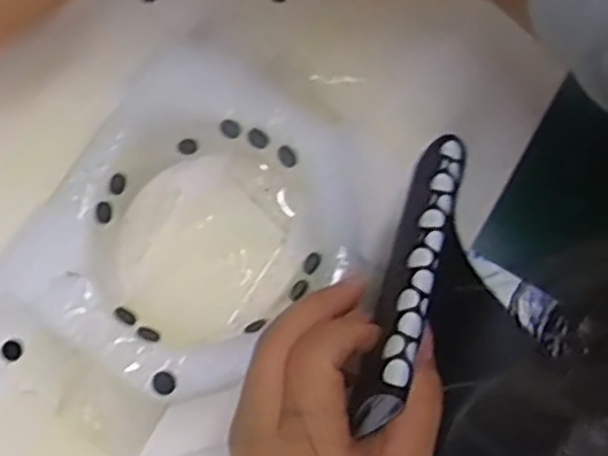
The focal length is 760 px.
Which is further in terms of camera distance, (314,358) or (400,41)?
(400,41)

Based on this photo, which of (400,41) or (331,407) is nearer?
(331,407)

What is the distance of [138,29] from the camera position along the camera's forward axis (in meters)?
0.397

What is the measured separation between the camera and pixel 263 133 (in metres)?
0.352

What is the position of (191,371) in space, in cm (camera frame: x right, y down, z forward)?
(-4.8, 6.1, 31.9)

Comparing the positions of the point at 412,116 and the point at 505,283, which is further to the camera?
the point at 412,116

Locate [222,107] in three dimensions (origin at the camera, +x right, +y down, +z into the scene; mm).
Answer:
(-38, -56, 352)

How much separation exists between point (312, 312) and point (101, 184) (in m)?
0.125

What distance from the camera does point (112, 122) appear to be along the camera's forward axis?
34.3cm

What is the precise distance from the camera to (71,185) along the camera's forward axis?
34.0cm

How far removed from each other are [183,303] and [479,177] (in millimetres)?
175

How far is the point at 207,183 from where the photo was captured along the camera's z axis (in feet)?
1.240

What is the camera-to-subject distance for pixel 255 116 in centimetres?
35.1

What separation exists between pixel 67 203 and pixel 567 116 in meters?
0.249

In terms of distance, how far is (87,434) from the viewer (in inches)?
13.55

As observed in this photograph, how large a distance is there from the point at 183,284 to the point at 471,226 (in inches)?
6.60

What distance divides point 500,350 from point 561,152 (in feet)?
0.378

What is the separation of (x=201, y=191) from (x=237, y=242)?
1.25 inches

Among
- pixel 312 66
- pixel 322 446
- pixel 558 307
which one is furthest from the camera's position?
pixel 312 66

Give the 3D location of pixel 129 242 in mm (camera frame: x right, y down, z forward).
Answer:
(-84, 7, 364)

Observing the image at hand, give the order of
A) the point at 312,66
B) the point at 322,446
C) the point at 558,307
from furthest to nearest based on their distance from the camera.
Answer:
the point at 312,66 > the point at 558,307 > the point at 322,446

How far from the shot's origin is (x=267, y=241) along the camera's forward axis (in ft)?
1.222

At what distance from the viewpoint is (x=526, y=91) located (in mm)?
380
